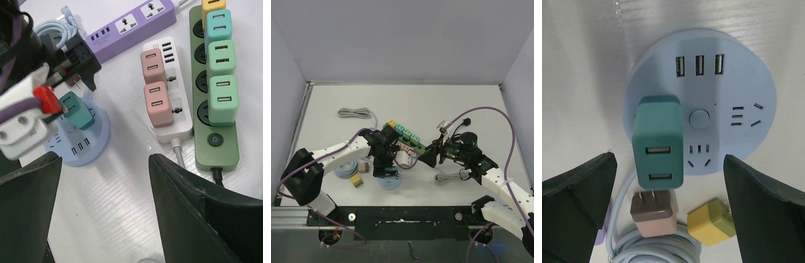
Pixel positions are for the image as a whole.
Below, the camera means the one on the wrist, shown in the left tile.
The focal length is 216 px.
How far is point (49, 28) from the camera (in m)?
0.430
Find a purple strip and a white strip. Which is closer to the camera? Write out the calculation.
Purple strip: pixel (142, 19), depth ≈ 35.7 cm
White strip: pixel (175, 123), depth ≈ 26.9 cm
Compare the depths: 26.9 < 35.7
Closer to the camera: white strip
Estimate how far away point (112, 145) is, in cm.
32.6
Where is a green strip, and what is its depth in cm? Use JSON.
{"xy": [210, 148], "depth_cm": 24.5}
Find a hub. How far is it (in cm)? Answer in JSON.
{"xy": [92, 148], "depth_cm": 30.5}
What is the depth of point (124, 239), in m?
0.271
